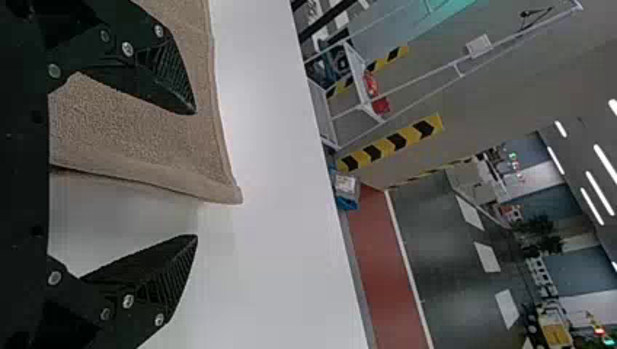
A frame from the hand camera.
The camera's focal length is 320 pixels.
How far from point (277,159) is the towel near (124,124)? (in m) Just the number.
0.19
How far away from the viewer does the towel near (124,124) sit? (in m) Just the number.
0.25
How far do you reckon point (192,332) is from point (515,327)? (in m) Just the number.
7.32
Depth estimate for point (192,332), please. (in m) Just the number.
0.23
Depth of point (325,268) from the viewer? (in m) Just the number.
0.39
Estimate the camera's range to point (277,159). (in m) Just the number.
0.40
How far is point (470,253) away from point (543,275)? (in m) Just the number.
9.45
